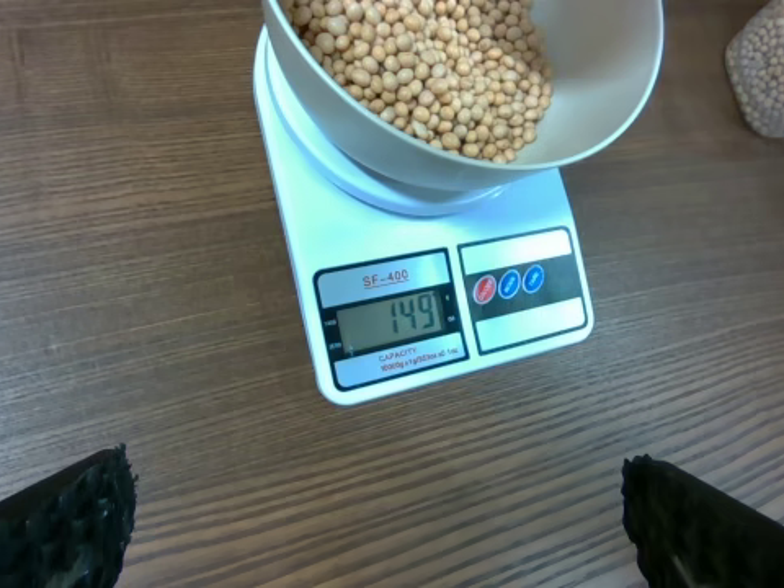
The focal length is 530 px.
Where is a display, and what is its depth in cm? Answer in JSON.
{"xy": [381, 324], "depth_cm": 24.6}
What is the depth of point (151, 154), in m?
0.25
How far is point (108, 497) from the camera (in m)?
0.09
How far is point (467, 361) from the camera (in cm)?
25.9
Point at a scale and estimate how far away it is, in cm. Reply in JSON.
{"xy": [443, 288], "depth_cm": 25.7}
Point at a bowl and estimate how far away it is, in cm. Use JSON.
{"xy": [603, 33], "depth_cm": 23.9}
